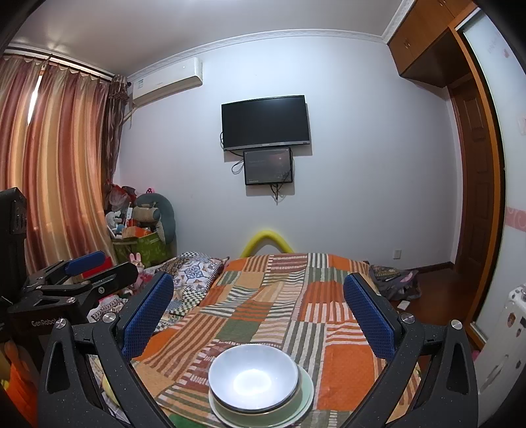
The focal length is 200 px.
**Quick one: tapping the air conditioner to move it nearer the dark television. left or right side, as seen in the image? Answer in JSON.**
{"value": "left"}

**Claim one: the air conditioner sits left of the dark television. Claim two: the air conditioner sits right of the dark television. Which claim is false, the second claim or the first claim? Answer in JSON.**
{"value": "the second claim"}

